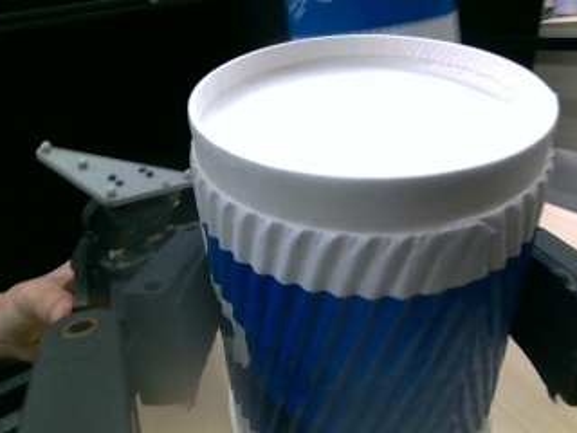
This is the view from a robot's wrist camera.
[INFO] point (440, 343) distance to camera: 5.8 centimetres.
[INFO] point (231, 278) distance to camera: 6.4 centimetres.
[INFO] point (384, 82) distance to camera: 7.6 centimetres.
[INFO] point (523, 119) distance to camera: 5.8 centimetres.
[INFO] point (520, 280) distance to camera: 6.4 centimetres.
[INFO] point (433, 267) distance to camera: 5.2 centimetres.
